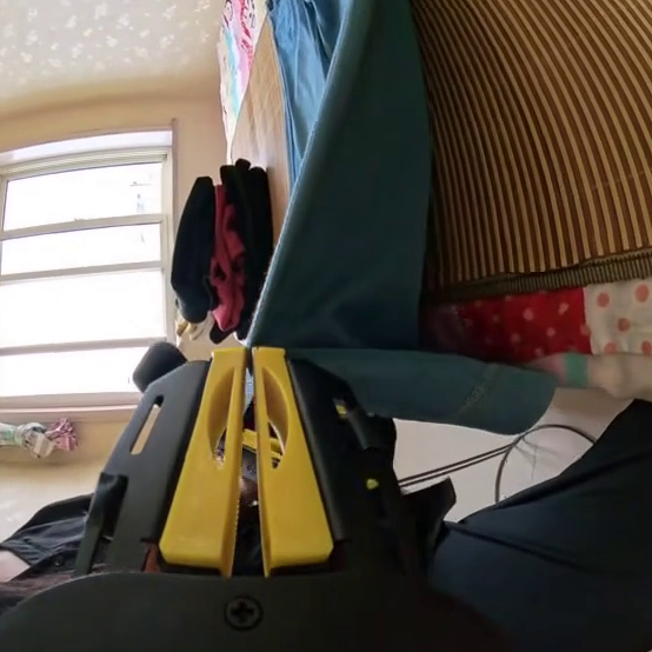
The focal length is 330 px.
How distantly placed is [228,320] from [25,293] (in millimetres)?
1960

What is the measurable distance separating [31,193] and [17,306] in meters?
0.865

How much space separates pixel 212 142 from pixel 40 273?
1.502 m

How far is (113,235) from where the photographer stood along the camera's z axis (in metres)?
1.938

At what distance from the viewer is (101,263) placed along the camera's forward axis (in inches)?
75.12

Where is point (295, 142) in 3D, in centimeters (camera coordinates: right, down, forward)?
(-4.5, -37.1, 62.8)

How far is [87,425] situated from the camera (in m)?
1.692

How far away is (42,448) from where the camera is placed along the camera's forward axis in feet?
4.732

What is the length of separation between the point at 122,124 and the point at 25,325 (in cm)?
157.8

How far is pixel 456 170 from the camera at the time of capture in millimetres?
263

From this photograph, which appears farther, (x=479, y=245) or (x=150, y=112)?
(x=150, y=112)

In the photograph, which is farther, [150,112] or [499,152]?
[150,112]

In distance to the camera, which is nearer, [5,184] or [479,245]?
[479,245]

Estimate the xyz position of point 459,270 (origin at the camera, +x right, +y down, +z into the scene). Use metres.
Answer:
(0.114, -0.048, 0.277)

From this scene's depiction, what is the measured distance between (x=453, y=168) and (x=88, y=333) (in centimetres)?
235.0

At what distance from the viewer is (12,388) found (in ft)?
5.325

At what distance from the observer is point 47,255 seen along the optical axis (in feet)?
5.774

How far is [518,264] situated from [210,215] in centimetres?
80.6

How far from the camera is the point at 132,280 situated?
1.993m

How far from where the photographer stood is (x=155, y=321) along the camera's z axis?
2.049 metres

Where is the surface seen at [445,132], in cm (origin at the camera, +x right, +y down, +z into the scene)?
(11.1, -16.7, 26.4)
